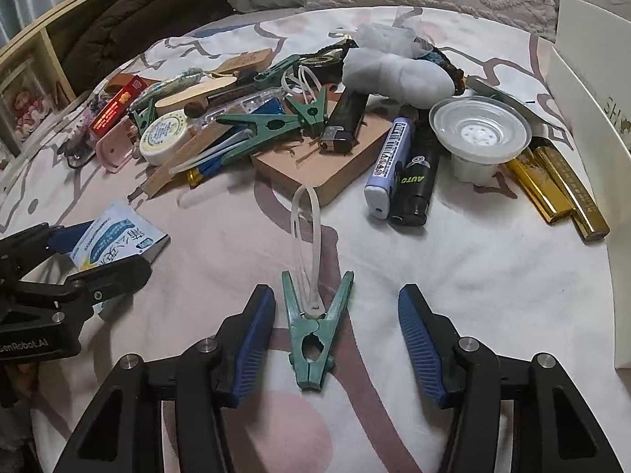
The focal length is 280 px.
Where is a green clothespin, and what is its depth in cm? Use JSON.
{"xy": [318, 332], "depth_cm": 9.8}
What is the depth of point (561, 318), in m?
0.086
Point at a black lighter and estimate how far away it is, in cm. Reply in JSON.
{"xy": [411, 200], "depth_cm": 12.9}
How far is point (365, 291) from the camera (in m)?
0.112
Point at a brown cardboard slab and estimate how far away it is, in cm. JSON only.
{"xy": [295, 163], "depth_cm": 14.8}
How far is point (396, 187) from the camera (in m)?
0.135
